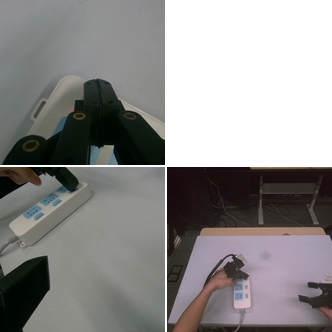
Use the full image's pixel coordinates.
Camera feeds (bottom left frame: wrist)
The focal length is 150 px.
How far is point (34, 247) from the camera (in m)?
0.26
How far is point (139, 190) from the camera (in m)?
0.27
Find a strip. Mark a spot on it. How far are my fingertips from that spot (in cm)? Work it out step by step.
Where the fingertips would meet: pixel (116, 258), depth ~ 11.2 cm
Strip: pixel (52, 214), depth ~ 26.7 cm
Ahead = object depth - fingertip depth = 26.7 - 11.2 = 15.5 cm
Right of the fingertips ~ -10.2 cm
Down from the fingertips ~ -7.0 cm
Distance = sqrt(ahead**2 + right**2 + down**2) = sqrt(15.5**2 + (-10.2)**2 + (-7.0)**2) = 19.8 cm
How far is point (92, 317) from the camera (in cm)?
15.6
